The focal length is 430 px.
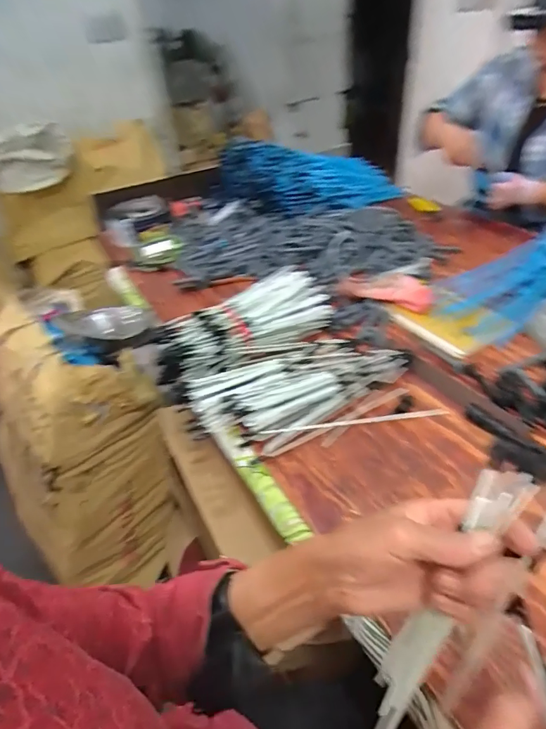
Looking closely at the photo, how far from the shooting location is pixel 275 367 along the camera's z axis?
2.265 feet

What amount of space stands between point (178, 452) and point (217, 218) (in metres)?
0.767

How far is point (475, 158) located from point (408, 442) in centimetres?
113.9

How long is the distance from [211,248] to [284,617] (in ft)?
3.086

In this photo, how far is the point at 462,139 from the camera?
1.300 metres

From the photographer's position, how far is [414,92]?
2331 mm

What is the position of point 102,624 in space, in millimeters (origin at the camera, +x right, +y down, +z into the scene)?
(-127, 193, 322)

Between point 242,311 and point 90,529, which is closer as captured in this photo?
point 242,311

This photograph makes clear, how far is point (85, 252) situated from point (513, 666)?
276.2 centimetres

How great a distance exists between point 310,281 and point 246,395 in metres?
0.266

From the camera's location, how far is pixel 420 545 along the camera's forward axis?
27.8 centimetres

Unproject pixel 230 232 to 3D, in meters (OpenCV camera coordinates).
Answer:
(-0.116, -0.358, 1.175)

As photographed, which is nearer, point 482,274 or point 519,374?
point 519,374

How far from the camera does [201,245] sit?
1.180 metres

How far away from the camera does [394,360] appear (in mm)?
690

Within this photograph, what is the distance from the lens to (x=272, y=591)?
0.339 meters

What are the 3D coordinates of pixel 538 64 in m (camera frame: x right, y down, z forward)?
(0.685, -0.775, 1.120)

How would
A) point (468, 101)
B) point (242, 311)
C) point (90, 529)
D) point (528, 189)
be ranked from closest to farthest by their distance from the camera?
point (242, 311) → point (90, 529) → point (528, 189) → point (468, 101)

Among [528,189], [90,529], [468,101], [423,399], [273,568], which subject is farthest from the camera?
[468,101]

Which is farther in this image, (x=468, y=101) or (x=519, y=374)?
(x=468, y=101)

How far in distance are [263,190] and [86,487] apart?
913 millimetres

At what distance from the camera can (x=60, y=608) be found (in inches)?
12.08

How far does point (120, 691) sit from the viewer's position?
26.2 centimetres
